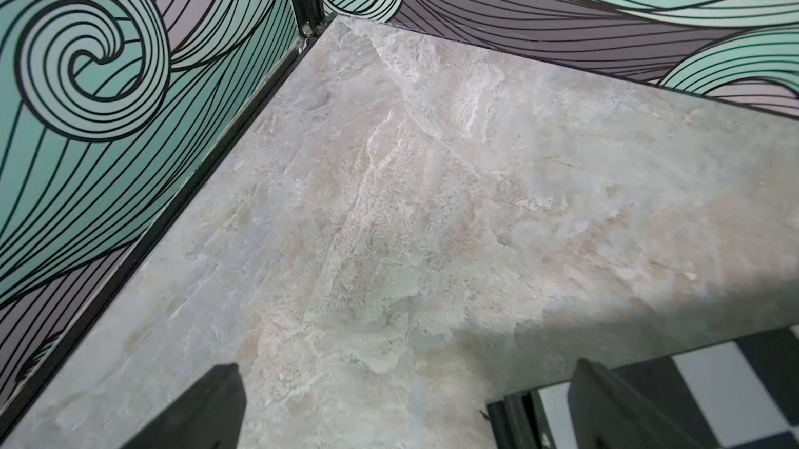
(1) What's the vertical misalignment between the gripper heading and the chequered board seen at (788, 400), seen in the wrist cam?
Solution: 0.086m down
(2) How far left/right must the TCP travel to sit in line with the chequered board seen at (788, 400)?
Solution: 0.199m right
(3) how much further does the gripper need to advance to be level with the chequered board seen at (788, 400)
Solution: 0.049m
